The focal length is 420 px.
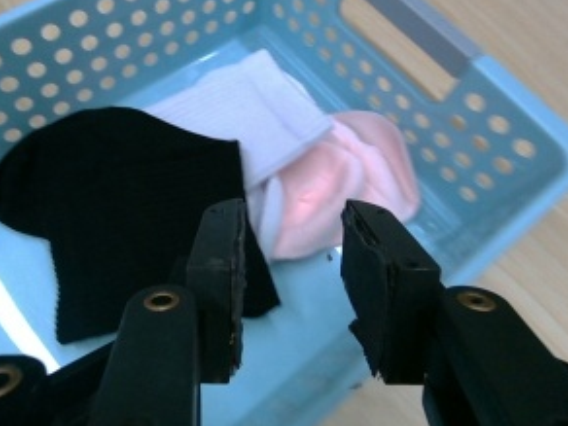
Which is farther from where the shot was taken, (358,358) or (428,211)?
(428,211)

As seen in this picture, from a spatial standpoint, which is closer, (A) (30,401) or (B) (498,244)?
(A) (30,401)

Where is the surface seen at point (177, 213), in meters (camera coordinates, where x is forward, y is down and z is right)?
(0.200, 0.000, -0.051)

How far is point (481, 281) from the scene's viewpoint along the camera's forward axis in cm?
24.2

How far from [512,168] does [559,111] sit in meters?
0.126

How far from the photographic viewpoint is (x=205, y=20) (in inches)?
10.07

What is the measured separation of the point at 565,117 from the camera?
0.291 metres

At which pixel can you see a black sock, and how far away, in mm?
[109, 195], 200 mm

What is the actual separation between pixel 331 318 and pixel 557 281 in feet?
0.432

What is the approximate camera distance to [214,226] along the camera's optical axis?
0.091 m

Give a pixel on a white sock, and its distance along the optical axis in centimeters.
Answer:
[259,111], 23.1 centimeters

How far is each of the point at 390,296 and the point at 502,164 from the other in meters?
0.161

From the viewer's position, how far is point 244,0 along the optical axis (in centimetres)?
26.5

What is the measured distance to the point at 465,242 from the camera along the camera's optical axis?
19.7 centimetres

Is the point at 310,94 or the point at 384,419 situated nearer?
the point at 384,419

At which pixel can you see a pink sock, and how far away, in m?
(343, 183), 0.230 m

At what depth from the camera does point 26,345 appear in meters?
0.204

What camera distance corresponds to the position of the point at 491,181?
21.8 centimetres

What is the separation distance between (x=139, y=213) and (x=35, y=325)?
8.2 centimetres

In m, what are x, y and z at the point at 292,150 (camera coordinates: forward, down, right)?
(0.223, -0.033, 0.004)
